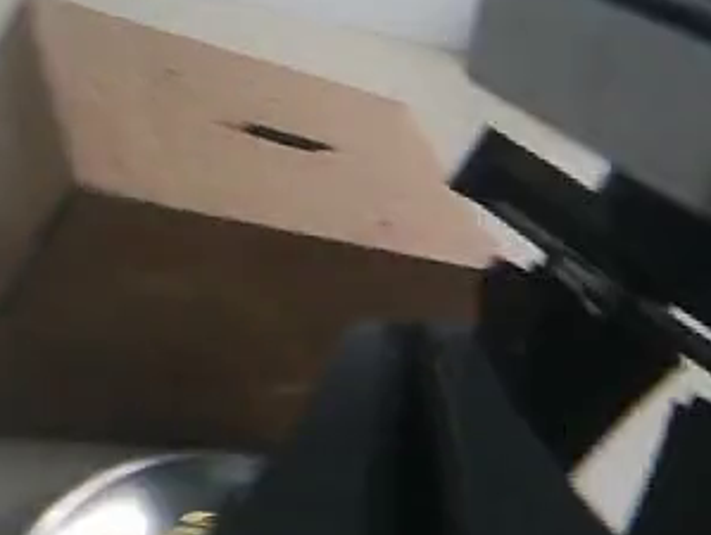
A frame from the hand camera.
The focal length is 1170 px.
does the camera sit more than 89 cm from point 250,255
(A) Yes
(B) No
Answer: B
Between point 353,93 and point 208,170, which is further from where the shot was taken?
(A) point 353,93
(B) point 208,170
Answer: A
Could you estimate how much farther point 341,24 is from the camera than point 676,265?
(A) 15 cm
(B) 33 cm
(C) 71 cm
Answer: C
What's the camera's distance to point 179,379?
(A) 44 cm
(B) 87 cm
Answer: A
